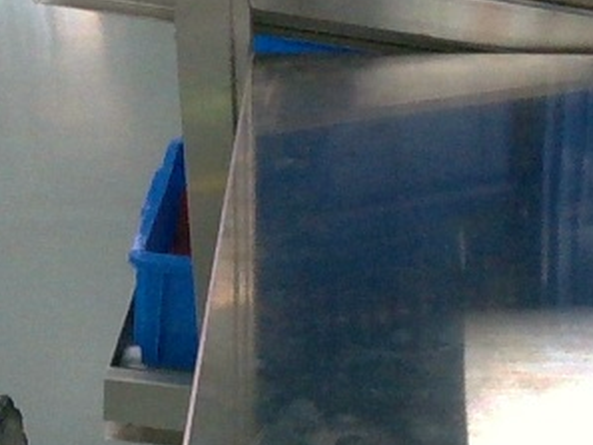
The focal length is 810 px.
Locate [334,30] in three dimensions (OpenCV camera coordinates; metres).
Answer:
(0.033, -0.171, 0.727)

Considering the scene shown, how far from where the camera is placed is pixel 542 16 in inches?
28.21

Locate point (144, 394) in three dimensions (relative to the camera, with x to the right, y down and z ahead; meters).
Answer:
(-0.184, 0.208, 0.968)

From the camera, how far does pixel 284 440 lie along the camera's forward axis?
289mm

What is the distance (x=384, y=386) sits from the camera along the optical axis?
0.32 metres

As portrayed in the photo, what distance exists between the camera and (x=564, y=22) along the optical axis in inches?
28.31

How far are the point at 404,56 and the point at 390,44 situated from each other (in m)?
0.05

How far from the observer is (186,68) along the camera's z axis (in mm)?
705

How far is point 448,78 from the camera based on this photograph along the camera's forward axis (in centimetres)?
65.1

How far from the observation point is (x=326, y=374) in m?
0.32

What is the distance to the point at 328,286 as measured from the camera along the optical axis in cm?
38.2

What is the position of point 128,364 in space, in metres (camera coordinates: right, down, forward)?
(-0.215, 0.182, 1.025)

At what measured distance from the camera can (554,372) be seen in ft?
1.06
